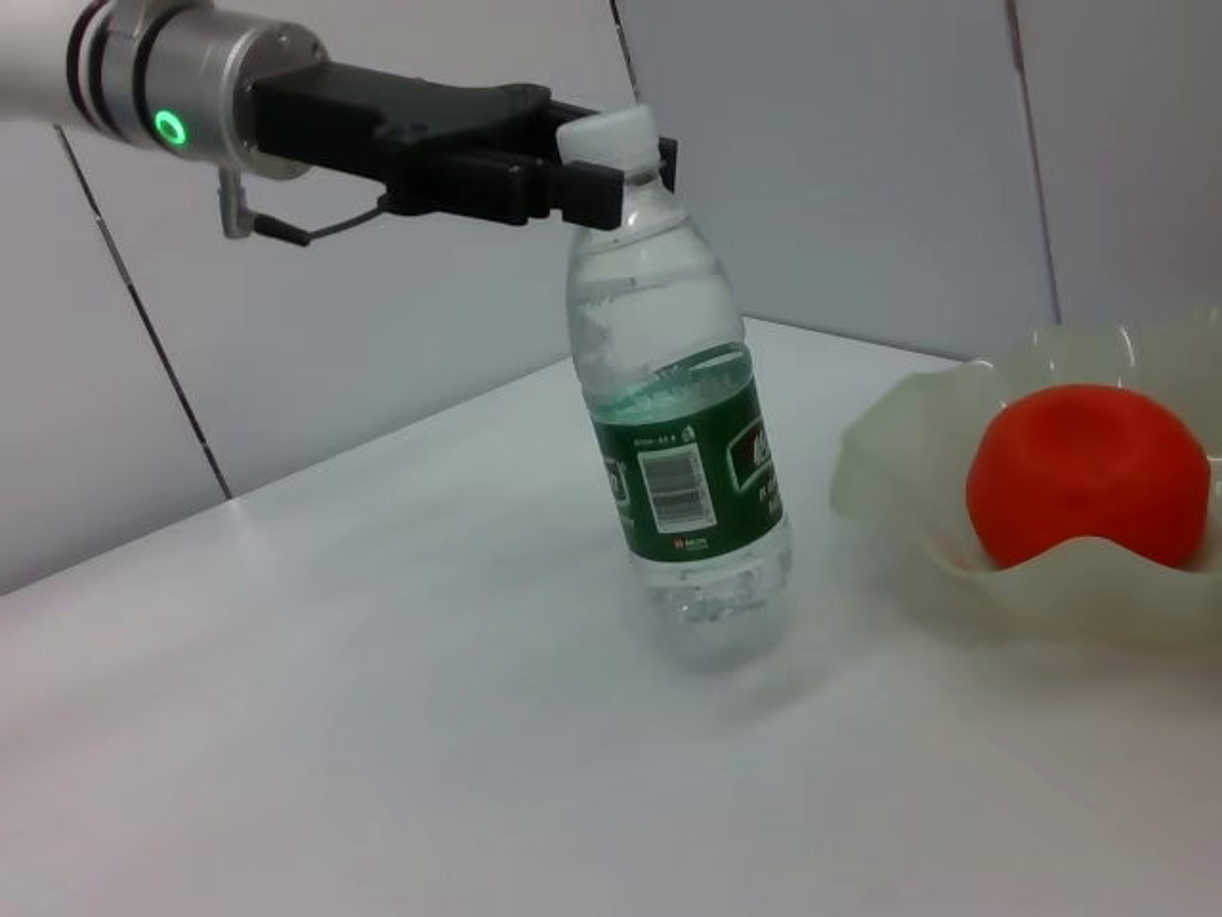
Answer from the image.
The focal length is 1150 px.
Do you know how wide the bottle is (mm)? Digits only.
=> 61
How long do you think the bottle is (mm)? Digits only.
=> 220
